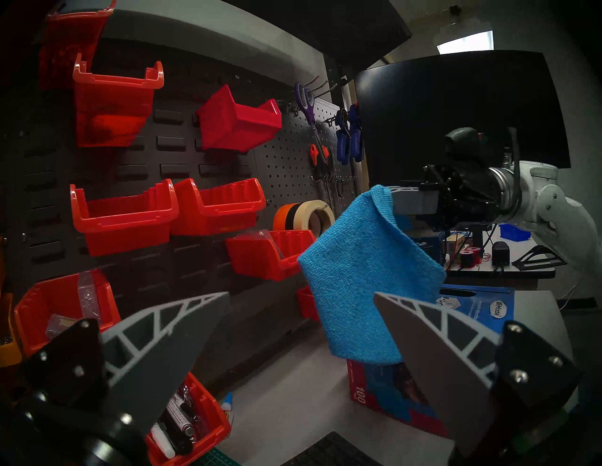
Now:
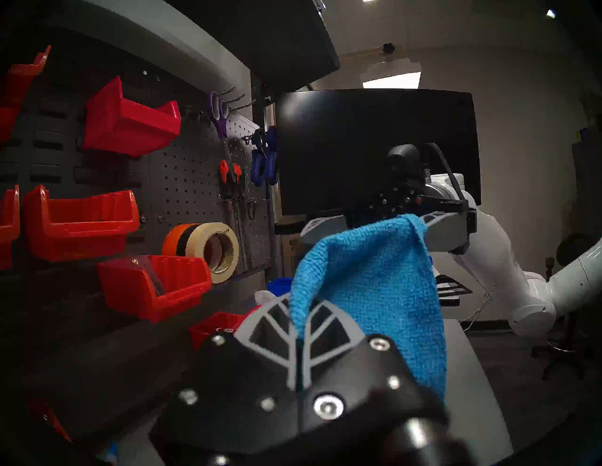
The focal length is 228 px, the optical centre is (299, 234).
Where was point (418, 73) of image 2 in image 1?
[490, 32]
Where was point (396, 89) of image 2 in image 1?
[471, 53]
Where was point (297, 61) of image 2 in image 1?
[369, 37]
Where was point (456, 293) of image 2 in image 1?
[552, 265]
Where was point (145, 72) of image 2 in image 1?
[237, 76]
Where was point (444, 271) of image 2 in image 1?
[543, 244]
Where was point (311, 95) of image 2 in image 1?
[388, 69]
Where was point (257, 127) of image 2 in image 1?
[338, 108]
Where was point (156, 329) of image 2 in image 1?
[270, 292]
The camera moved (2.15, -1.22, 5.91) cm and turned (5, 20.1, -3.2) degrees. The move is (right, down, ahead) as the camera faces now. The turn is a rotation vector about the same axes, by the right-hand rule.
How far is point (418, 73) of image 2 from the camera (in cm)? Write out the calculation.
Same point in image 1: (490, 32)
Lens distortion: too large to triangulate
Depth by eye ≈ 92.8 cm
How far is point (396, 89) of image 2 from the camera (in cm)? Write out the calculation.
Same point in image 1: (471, 53)
Lens distortion: too large to triangulate
Depth by eye ≈ 60.9 cm
